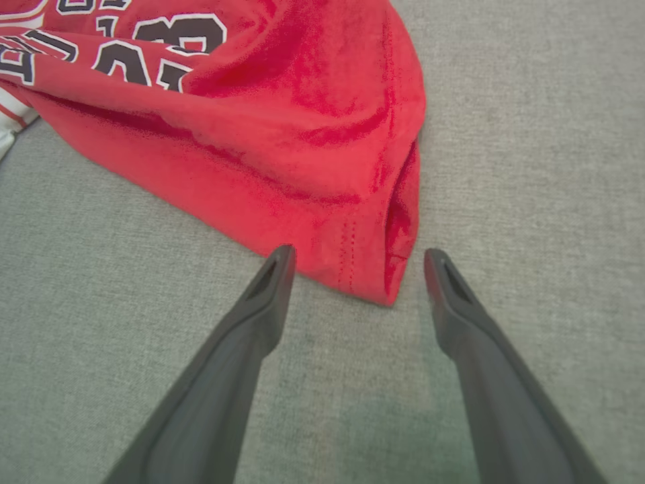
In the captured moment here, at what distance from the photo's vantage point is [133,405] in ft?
0.453

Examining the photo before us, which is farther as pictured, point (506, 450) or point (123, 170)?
point (123, 170)

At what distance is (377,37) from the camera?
156 millimetres

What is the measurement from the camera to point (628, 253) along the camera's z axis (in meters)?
0.104

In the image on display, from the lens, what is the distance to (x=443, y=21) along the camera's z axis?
0.179m

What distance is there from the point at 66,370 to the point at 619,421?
8.29 inches

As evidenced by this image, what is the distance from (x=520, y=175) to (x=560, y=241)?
0.032m

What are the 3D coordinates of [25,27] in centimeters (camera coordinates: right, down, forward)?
(-21.9, -15.8, 25.3)

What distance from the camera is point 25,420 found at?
150 millimetres

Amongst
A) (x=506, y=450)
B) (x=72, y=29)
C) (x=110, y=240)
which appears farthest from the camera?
(x=72, y=29)

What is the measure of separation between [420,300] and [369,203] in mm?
41

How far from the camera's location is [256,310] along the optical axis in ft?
0.274

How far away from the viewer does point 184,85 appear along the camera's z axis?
7.46 inches

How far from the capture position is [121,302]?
6.10 inches

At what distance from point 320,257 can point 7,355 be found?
6.26 inches

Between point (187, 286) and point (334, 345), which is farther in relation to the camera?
point (187, 286)

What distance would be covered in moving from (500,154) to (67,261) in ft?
0.686

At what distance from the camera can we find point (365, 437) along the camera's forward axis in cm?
10.5

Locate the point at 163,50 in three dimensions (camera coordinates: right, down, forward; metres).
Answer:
(-0.094, -0.115, 0.205)

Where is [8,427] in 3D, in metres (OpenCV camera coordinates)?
(-0.137, 0.081, 0.152)

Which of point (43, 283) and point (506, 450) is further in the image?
point (43, 283)

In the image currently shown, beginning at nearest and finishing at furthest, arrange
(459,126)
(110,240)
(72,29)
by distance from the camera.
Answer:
1. (459,126)
2. (110,240)
3. (72,29)

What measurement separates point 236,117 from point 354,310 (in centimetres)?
9.8
